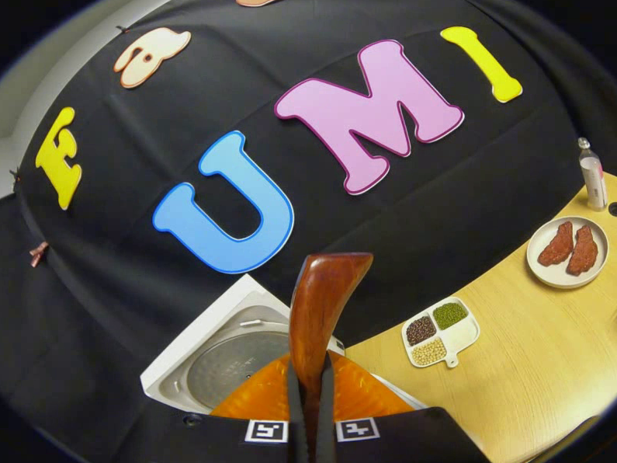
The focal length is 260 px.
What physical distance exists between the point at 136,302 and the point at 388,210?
29.95 inches

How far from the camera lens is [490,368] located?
284 millimetres

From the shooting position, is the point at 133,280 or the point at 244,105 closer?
the point at 244,105

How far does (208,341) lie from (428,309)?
0.487m

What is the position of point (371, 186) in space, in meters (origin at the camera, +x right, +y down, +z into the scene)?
(0.137, -0.114, 0.526)

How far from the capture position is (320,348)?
10.5 cm

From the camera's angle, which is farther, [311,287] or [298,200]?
[298,200]

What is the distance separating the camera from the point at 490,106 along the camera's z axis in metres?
0.421

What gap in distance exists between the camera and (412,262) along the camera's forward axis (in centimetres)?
58.0

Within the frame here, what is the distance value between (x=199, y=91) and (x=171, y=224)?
386 millimetres

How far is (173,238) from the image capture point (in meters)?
0.579

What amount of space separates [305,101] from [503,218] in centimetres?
59.8

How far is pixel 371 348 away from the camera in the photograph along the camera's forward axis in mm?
544

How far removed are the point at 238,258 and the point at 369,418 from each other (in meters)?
0.568

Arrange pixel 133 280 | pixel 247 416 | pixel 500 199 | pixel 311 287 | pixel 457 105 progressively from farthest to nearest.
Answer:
pixel 133 280 → pixel 500 199 → pixel 457 105 → pixel 311 287 → pixel 247 416

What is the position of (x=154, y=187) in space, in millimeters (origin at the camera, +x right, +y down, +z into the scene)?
(-398, -134, 549)

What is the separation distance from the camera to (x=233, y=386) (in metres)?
0.254

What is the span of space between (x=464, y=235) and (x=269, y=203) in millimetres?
493

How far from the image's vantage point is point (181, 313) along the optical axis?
61.3 centimetres

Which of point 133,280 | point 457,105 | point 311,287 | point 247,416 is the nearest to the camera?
point 247,416

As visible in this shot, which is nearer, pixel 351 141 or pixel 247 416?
pixel 247 416

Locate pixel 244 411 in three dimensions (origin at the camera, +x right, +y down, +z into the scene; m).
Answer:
(-0.025, 0.079, 0.070)

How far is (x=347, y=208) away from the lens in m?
0.548
